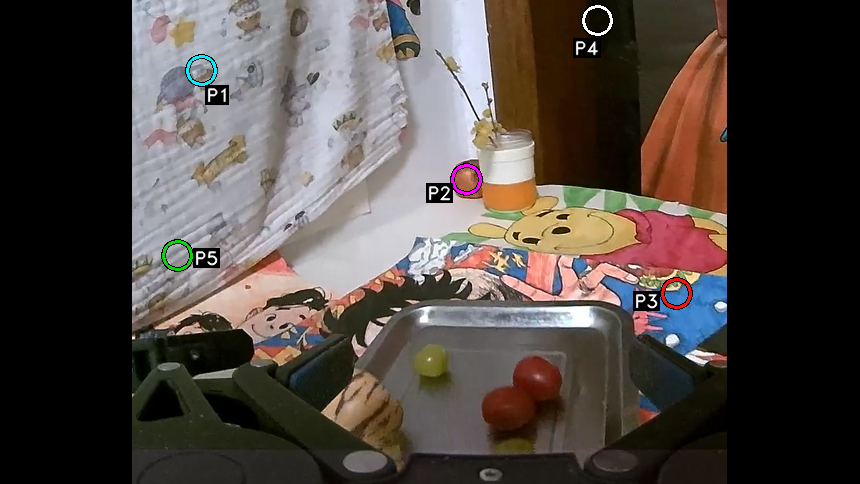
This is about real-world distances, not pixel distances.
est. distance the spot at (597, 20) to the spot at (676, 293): 60.4 centimetres.
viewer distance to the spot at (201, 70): 37.7 centimetres.
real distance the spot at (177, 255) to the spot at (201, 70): 19.4 centimetres.
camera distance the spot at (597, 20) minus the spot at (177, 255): 27.7 centimetres.
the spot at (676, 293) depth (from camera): 30.7 centimetres.
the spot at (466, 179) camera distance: 66.1 centimetres.
